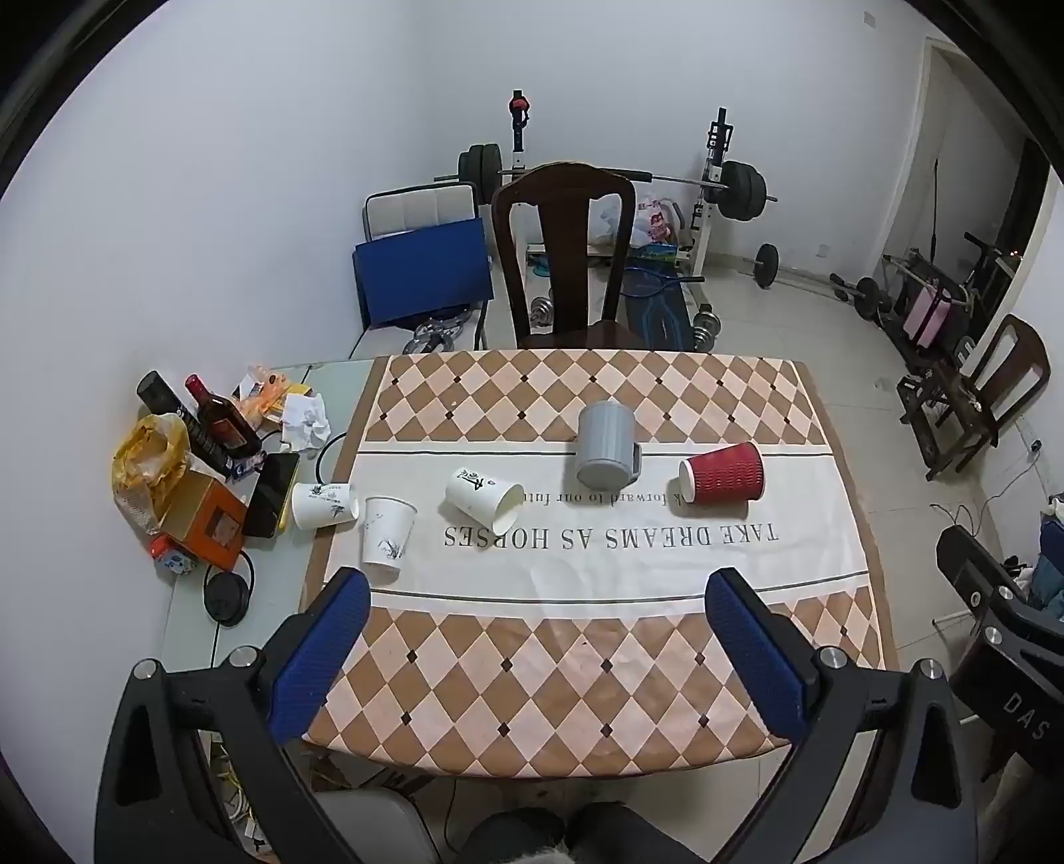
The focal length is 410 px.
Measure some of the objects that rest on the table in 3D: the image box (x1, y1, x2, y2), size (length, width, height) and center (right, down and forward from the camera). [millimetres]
1. white paper cup: [362, 496, 417, 572]; [84, 57, 68]; [-185, 138, 500] mm
2. white paper cup: [446, 469, 524, 536]; [87, 68, 69]; [-65, 86, 533] mm
3. red paper cup: [678, 442, 765, 504]; [109, 67, 81]; [260, 68, 523] mm
4. white paper cup: [291, 483, 359, 530]; [93, 58, 69]; [-290, 109, 527] mm
5. gray mug: [576, 401, 641, 491]; [103, 89, 77]; [109, 25, 566] mm

